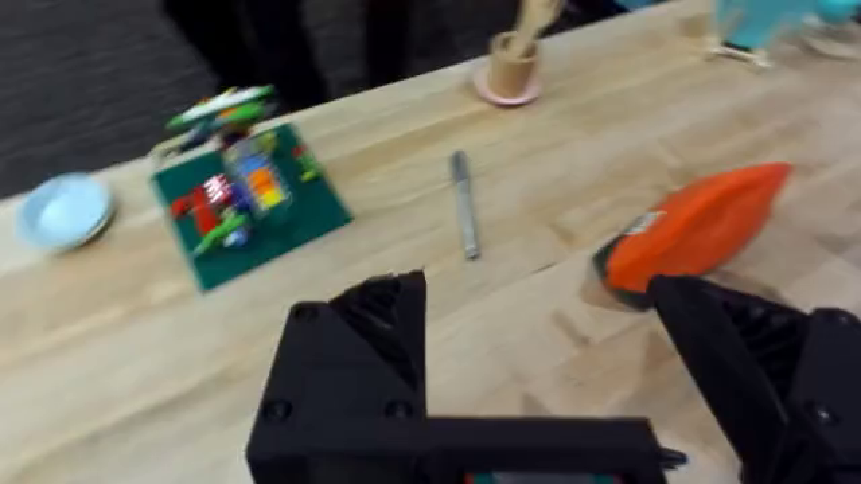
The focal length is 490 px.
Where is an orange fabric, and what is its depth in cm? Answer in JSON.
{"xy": [709, 217], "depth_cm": 44.6}
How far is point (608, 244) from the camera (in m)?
0.522
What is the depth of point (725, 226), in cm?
46.3
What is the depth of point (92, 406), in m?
0.404
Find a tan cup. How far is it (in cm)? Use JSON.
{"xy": [513, 69], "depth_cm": 58.8}
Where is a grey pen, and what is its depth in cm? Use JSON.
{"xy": [459, 159], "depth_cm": 56.2}
